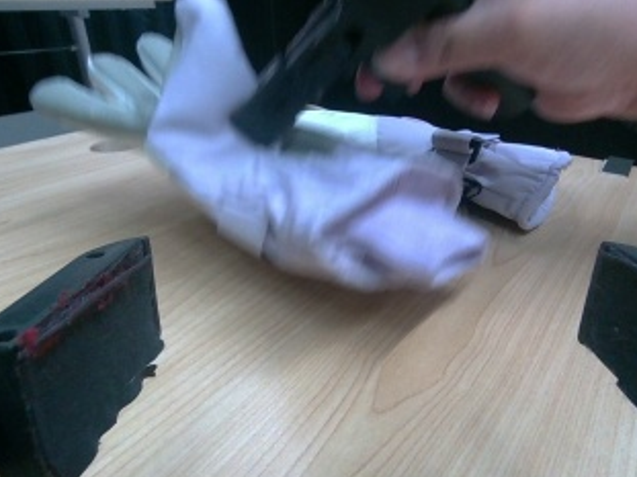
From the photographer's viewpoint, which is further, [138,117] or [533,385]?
[138,117]

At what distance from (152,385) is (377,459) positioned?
9.1cm

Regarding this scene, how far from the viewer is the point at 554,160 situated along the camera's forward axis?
0.28 metres

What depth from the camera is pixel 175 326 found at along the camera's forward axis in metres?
0.21

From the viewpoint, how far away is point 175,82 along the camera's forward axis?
0.24 m

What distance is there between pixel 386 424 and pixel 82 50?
181.2 cm

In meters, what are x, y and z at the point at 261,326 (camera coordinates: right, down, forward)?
(-0.026, 0.041, 0.205)

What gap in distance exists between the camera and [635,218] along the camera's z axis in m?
0.30

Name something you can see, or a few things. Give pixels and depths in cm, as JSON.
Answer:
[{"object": "counter", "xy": [252, 385], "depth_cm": 17.4}, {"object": "lavender glove", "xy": [345, 211], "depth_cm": 19.0}]

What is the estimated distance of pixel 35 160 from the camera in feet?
1.37

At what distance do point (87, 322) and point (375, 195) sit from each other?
0.480ft

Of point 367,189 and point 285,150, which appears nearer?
point 367,189

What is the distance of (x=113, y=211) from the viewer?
317 millimetres

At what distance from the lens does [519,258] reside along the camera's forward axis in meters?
0.26

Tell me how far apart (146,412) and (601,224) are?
0.962 ft

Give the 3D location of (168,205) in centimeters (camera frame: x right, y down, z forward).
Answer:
(-10.9, -2.4, 32.6)

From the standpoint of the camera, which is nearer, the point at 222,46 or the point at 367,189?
the point at 367,189

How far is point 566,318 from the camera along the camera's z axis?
0.679 ft
